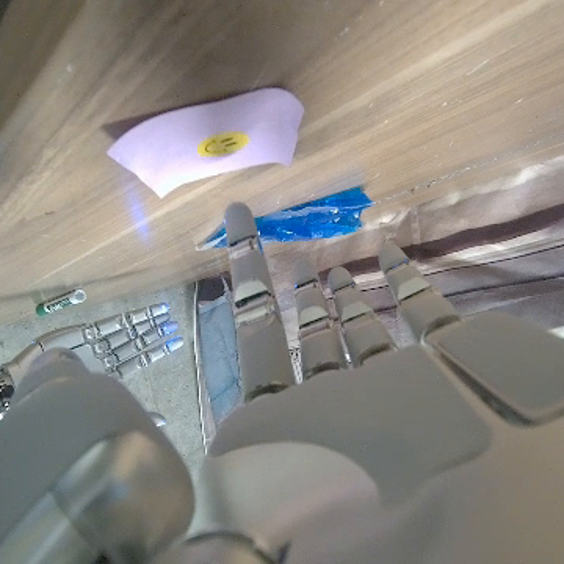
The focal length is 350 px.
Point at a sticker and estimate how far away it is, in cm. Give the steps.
Pixel: (221, 143)
Edge pixels: (197, 150), (247, 138)
Apparent span = sqrt((247 - 197)^2 + (150 - 138)^2) = 51 px
Real span ≈ 2.4 cm
Depth = focal length * real span / apparent span = 350 * 2.4 / 51 = 16.5 cm
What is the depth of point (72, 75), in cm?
9.6
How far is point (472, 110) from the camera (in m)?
0.222
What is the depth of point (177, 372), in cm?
118.0
